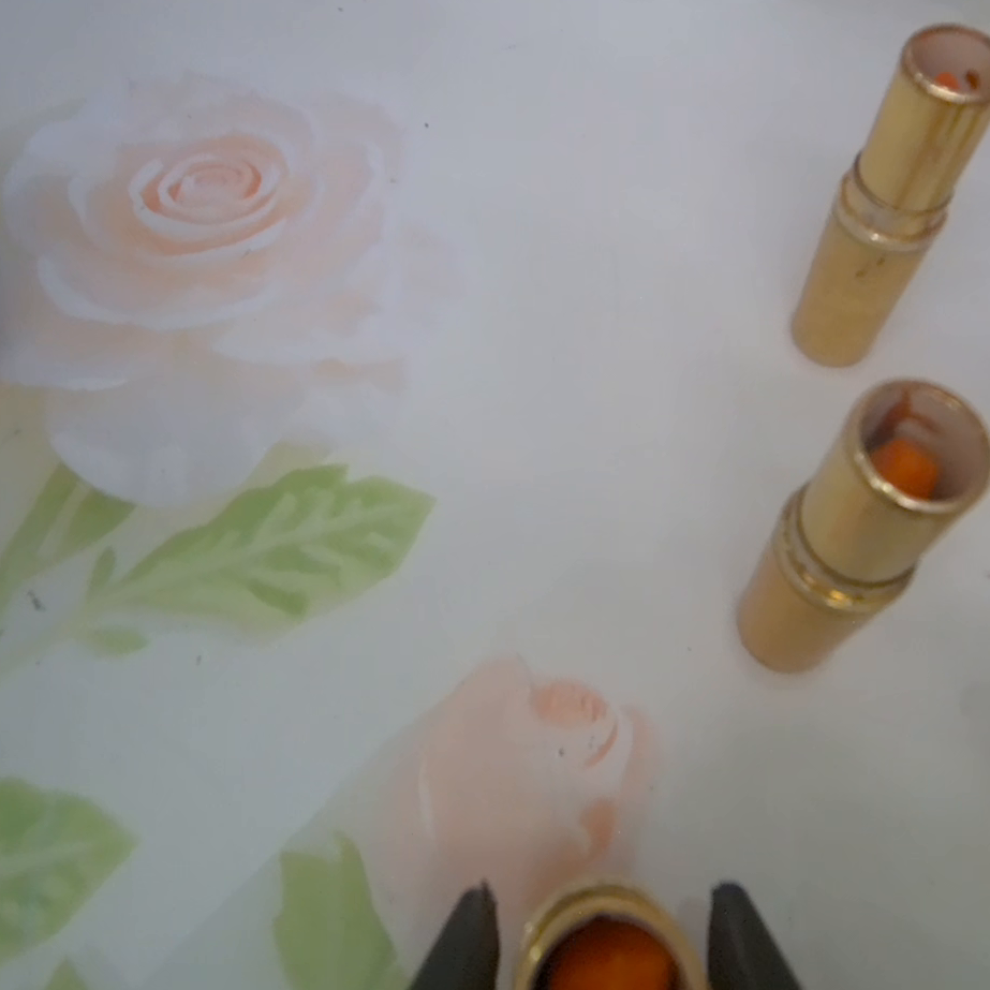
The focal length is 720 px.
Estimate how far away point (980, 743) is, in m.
0.125
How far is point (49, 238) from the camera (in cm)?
16.6
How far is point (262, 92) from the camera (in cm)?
18.8
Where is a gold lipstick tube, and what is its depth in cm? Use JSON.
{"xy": [951, 79], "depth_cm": 10.8}
